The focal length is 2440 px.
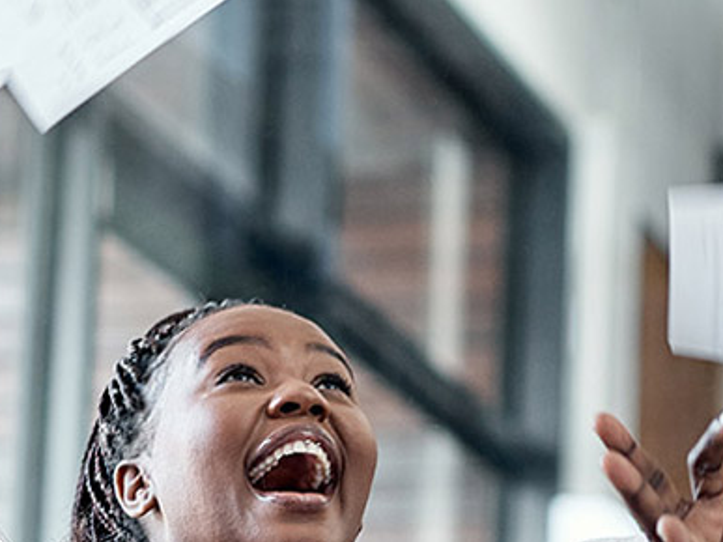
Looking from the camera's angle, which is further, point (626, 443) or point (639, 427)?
point (639, 427)

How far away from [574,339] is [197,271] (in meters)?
1.02

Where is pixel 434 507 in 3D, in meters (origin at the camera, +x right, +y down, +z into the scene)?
(0.13, 0.43, 4.51)

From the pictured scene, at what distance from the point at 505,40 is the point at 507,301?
1.91 feet

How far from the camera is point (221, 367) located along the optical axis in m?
1.48

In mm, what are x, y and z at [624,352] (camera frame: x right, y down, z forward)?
(468, 145, 4342)

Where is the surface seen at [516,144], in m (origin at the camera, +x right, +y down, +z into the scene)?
(0.30, -0.24, 4.72)

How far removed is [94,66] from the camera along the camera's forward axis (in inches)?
46.8

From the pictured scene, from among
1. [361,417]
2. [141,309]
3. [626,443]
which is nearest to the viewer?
[626,443]

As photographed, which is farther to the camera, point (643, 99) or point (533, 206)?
point (533, 206)

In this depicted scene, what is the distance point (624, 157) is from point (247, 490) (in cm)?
295

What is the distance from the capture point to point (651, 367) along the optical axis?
3810mm

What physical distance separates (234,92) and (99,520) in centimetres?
249

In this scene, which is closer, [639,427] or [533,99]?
[639,427]

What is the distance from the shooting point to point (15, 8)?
121cm

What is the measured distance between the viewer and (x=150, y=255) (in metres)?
3.75

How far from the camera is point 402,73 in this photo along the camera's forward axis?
14.6 feet

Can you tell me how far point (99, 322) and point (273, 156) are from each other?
1.99ft

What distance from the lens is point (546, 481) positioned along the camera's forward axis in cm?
465

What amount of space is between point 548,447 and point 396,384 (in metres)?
0.46

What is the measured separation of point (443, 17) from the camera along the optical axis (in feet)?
14.2

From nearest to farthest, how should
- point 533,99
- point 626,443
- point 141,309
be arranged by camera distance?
1. point 626,443
2. point 141,309
3. point 533,99

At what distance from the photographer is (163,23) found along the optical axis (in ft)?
3.94
